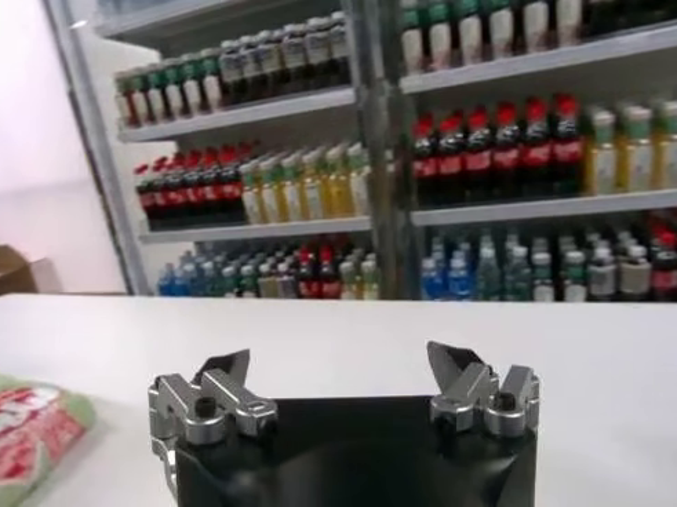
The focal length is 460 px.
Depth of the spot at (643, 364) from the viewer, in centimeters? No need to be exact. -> 40
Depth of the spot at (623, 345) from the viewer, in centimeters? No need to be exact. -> 43
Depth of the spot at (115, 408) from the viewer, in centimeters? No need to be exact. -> 46
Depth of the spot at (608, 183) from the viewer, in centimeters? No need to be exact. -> 111
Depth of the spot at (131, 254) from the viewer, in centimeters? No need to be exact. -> 241
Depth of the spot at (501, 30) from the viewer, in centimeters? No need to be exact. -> 112
